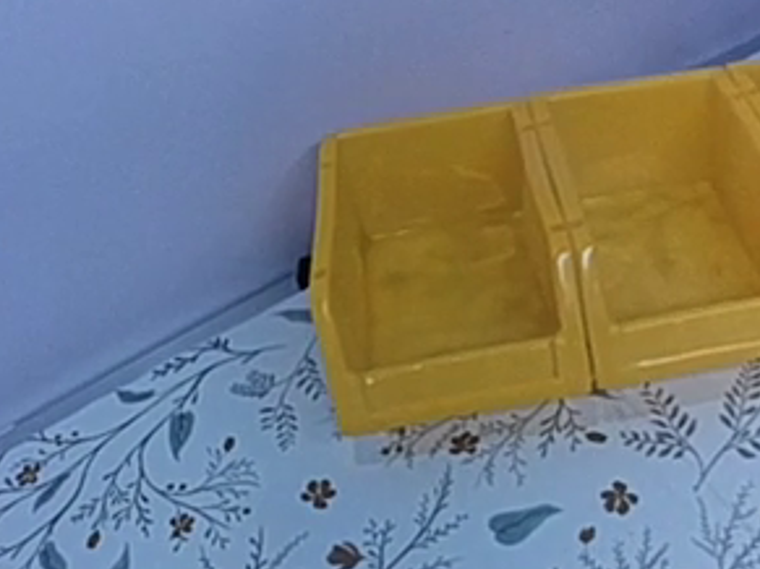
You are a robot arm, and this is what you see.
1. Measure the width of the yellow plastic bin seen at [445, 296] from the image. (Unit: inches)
about 4.7 in
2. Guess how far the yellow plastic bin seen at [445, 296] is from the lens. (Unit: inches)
about 19.7 in
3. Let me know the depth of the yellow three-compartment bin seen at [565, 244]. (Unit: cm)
about 39.8 cm
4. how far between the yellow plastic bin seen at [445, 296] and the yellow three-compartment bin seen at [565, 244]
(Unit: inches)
about 4.5 in
